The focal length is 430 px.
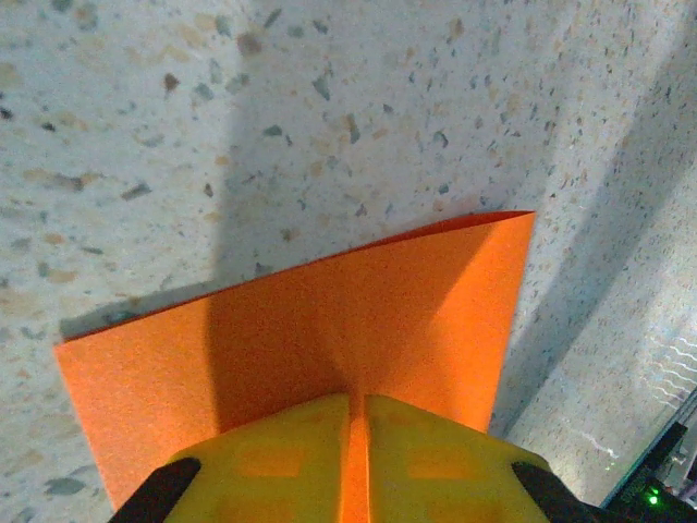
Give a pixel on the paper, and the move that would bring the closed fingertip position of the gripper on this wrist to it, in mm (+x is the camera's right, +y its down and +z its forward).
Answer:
(327, 328), offset (-5, -22, -13)

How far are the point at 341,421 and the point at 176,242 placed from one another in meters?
0.043

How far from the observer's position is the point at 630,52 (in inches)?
4.59

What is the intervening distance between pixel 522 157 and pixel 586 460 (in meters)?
0.220

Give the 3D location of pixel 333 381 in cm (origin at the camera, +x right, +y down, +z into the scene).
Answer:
(-0.3, 2.5, 8.6)

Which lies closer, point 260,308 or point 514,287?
point 260,308

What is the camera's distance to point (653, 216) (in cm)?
17.3

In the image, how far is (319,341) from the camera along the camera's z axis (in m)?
0.080

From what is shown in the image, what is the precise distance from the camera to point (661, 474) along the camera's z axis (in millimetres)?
395

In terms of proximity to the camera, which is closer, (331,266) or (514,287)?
(331,266)

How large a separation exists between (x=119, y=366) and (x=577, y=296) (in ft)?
0.485

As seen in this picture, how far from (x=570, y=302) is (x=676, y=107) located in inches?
3.12

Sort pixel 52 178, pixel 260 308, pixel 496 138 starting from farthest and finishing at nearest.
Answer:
1. pixel 496 138
2. pixel 260 308
3. pixel 52 178

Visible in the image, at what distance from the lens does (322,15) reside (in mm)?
60

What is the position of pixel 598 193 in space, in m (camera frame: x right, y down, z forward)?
(0.080, -0.021, 0.134)

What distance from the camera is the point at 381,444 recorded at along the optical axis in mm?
68

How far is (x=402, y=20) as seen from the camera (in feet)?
0.225

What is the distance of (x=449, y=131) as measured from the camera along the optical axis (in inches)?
3.30
